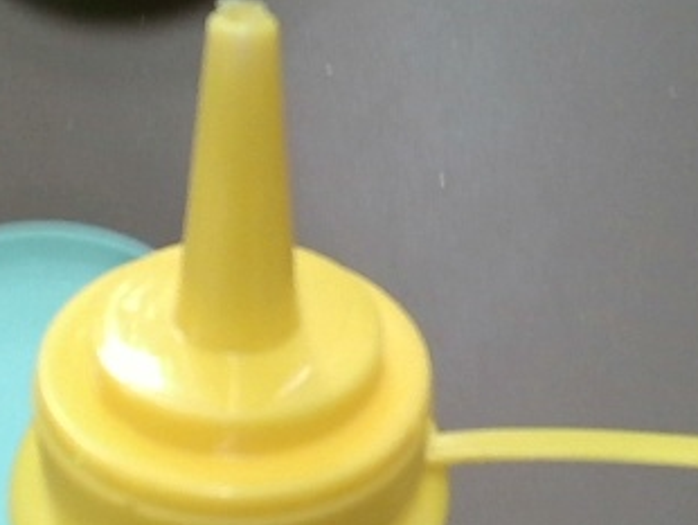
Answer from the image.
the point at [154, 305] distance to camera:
9.0 centimetres
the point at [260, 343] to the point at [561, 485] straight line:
26.7 centimetres
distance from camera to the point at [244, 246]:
8.2 centimetres
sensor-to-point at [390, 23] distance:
38.1 centimetres
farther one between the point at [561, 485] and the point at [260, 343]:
the point at [561, 485]
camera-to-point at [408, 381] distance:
9.4 centimetres
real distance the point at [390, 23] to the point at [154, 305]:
31.2 centimetres
